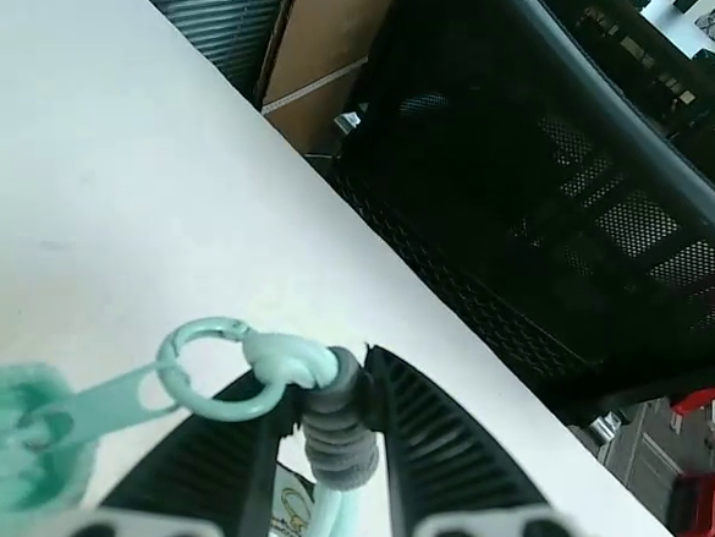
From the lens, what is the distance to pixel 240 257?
361mm

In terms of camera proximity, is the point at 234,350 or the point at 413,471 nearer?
the point at 413,471

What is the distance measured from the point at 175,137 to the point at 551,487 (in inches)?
14.19

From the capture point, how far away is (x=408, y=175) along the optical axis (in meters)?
0.55

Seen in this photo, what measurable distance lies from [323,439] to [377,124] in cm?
45.6

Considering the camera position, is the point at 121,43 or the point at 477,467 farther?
the point at 121,43

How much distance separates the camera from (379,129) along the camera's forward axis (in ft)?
1.80

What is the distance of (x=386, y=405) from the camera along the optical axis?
0.12 m

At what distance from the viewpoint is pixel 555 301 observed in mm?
543

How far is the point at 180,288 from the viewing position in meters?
0.33

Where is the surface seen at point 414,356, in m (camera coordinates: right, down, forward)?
(0.041, 0.063, 0.389)

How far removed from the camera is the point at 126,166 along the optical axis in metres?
0.35

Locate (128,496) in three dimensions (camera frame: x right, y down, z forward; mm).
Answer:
(-35, 35, 85)

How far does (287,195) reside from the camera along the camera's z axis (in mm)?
409

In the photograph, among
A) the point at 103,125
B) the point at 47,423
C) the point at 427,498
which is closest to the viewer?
the point at 427,498

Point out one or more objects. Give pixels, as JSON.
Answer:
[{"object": "black mesh chair", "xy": [544, 214]}, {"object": "ring", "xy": [209, 367]}]

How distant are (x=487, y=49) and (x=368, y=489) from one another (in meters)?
0.33

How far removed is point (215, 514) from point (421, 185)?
48.8 cm
